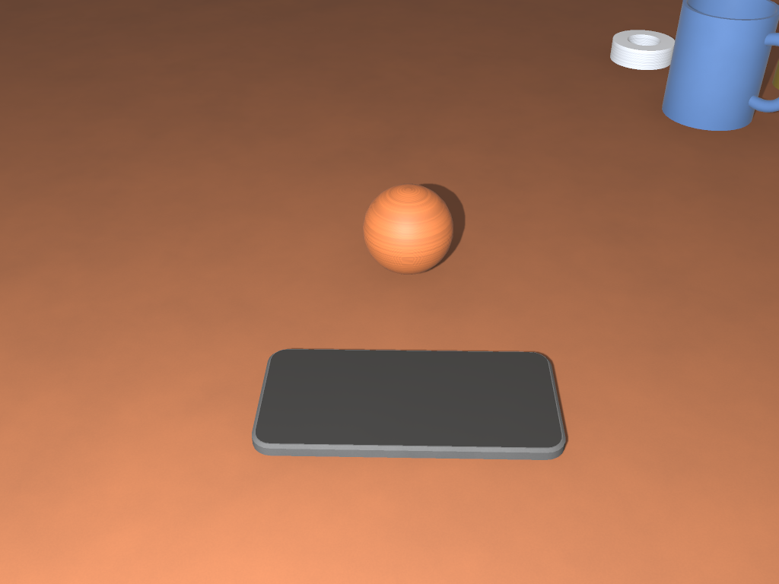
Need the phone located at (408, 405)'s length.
roughly 15.3 centimetres
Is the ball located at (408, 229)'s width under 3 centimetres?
no
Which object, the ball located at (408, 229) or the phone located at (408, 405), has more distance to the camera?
the ball
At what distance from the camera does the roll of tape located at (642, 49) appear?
roughly 80.2 centimetres
